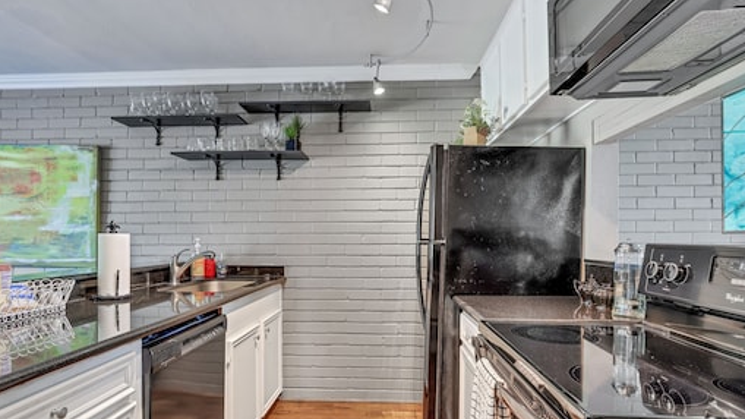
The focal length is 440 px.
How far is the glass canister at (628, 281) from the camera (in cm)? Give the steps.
Edges: (631, 243), (628, 318)
Physical size ≈ 27.5 cm
Apparent size = √((631 − 628)² + (318 − 243)²) = 75 px
Distance = focal length × physical size ÷ apparent size = 440 × 27.5 ÷ 75 = 161.3 cm
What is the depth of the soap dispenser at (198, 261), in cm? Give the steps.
Edges: (197, 237), (197, 279)
Physical size ≈ 30.7 cm
Apparent size = 279 − 237 = 42 px
Distance = focal length × physical size ÷ apparent size = 440 × 30.7 ÷ 42 = 321.6 cm
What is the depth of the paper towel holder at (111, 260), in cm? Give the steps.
Edges: (113, 221), (113, 300)
Physical size ≈ 34.8 cm
Apparent size = 300 − 221 = 79 px
Distance = focal length × physical size ÷ apparent size = 440 × 34.8 ÷ 79 = 193.8 cm
